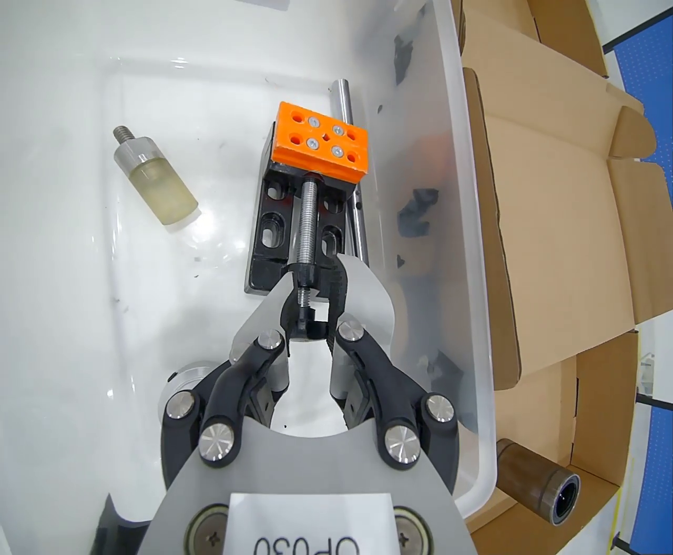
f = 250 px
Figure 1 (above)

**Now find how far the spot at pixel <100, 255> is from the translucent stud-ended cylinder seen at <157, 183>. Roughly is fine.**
6 cm.

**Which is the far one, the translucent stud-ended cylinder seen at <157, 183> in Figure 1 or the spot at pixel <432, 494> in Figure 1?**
The translucent stud-ended cylinder seen at <157, 183> in Figure 1.

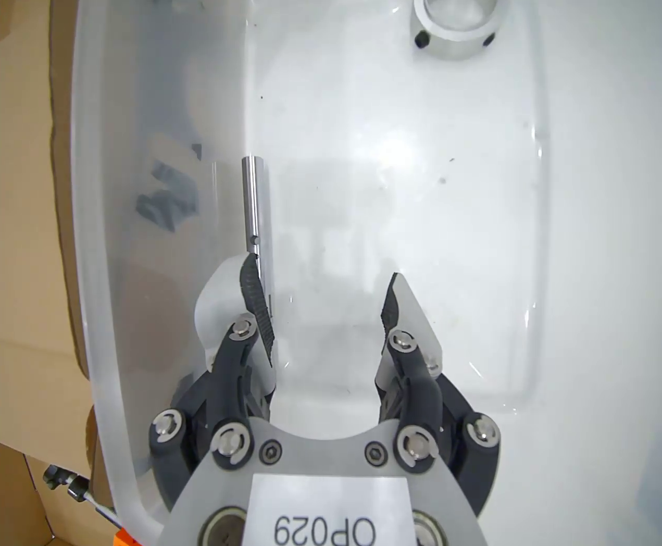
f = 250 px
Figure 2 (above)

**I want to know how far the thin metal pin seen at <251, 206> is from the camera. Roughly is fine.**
15 cm.

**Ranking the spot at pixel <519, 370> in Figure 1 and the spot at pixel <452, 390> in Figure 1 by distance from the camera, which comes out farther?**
The spot at pixel <452, 390> in Figure 1.

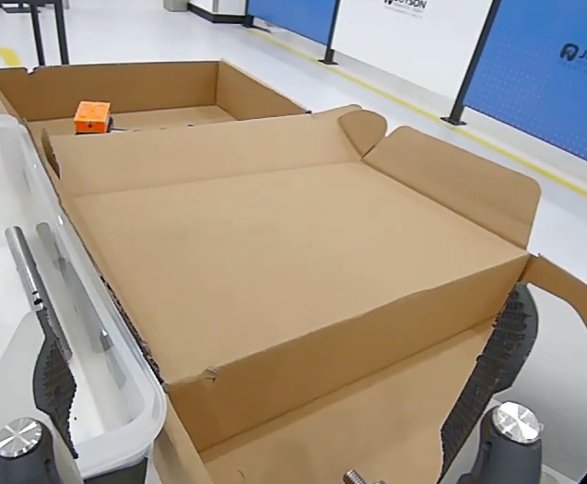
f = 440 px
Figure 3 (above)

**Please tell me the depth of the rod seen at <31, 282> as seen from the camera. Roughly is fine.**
32 cm.

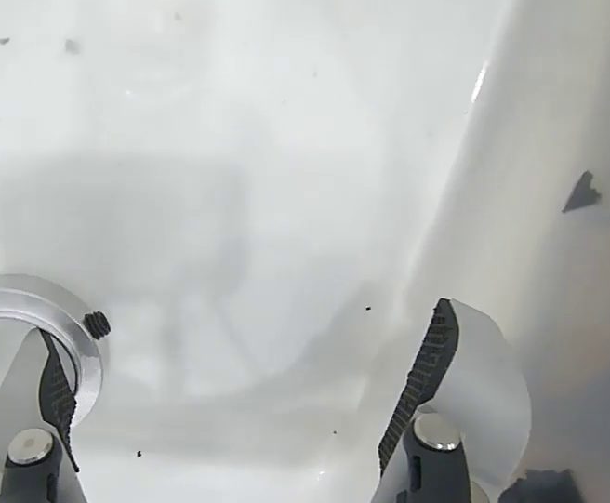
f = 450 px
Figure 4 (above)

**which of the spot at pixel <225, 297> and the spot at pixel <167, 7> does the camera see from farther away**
The spot at pixel <225, 297>.

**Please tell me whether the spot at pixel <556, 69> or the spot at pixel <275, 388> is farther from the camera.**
The spot at pixel <275, 388>.

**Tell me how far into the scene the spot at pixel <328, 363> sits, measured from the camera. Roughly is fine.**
15 cm.

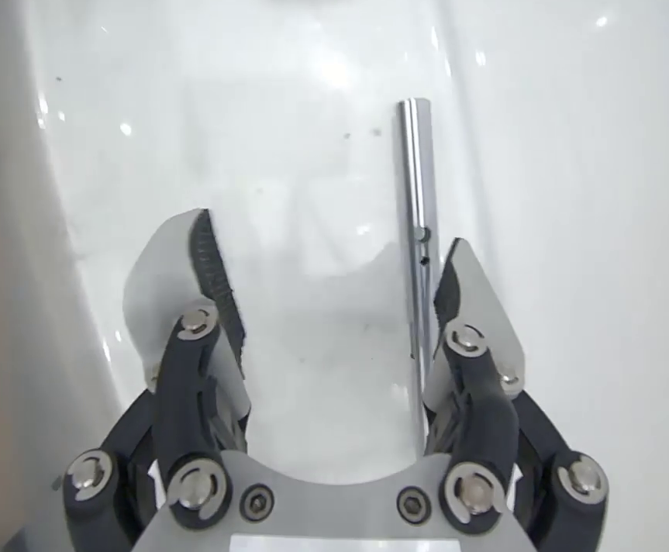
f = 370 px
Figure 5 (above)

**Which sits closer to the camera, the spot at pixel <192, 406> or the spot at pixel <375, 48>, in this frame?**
The spot at pixel <192, 406>.

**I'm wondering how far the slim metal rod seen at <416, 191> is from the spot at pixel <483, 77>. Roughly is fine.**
5 cm.

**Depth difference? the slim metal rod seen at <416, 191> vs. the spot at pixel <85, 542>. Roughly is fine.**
8 cm.

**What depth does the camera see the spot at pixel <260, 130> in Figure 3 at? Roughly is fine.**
46 cm.

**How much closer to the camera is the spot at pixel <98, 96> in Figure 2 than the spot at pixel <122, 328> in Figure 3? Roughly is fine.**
9 cm.

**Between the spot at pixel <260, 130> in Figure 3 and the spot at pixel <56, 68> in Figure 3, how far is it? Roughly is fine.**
28 cm.

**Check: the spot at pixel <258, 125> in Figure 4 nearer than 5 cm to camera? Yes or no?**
No.

